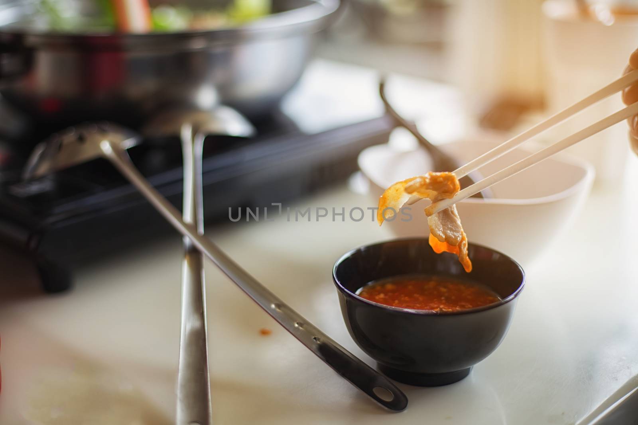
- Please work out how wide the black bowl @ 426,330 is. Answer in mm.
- 95 mm
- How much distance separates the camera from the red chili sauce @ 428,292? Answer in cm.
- 60 cm
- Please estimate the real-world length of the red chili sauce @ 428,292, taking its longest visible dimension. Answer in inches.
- 3 in
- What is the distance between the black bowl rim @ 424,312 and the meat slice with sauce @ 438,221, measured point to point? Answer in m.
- 0.06 m
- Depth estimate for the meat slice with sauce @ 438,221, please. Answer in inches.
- 22 in
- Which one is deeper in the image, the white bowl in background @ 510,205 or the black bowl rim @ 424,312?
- the white bowl in background
